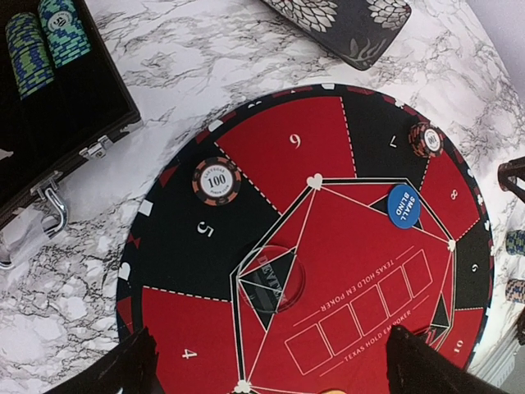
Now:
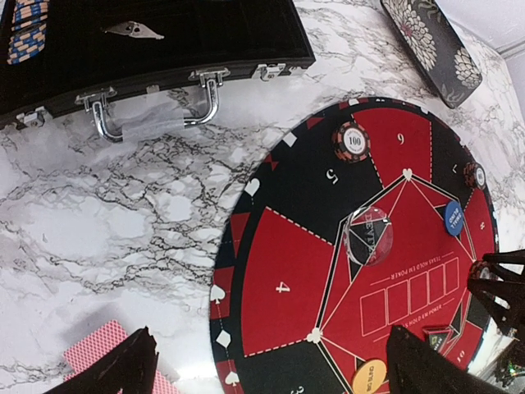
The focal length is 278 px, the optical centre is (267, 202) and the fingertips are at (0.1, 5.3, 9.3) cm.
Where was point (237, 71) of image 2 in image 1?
[68, 165]
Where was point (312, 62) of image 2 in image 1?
[136, 115]
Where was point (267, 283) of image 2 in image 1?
[172, 353]
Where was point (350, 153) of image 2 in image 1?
[214, 199]
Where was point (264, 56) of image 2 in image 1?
[81, 139]
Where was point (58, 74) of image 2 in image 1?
out of view
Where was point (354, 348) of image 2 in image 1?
[297, 387]
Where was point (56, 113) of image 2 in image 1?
out of view
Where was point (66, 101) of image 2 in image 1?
out of view
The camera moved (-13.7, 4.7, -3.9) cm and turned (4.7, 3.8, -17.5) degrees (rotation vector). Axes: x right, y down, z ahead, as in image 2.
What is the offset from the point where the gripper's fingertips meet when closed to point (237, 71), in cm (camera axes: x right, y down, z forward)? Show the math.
Same point in image 1: (68, 165)
Lens distortion: too large to triangulate
Depth by eye ≈ 22.3 cm
Right of the camera ≈ -2.6 cm
Down from the camera ≈ -11.5 cm
From the fingertips = (right, down, depth) - fingertips = (-2.6, -11.5, 22.3) - (0.1, 5.3, 9.3) = (-2.7, -16.8, 13.0) cm
Between the fingers? no
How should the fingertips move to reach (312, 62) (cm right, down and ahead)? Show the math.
Same point in image 1: (136, 115)
Lens distortion: too large to triangulate
Depth by eye ≈ 23.8 cm
Right of the camera ≈ 4.2 cm
Down from the camera ≈ -13.2 cm
From the fingertips = (right, down, depth) - fingertips = (4.2, -13.2, 23.8) - (0.1, 5.3, 9.3) = (4.1, -18.5, 14.5) cm
Between the fingers? no
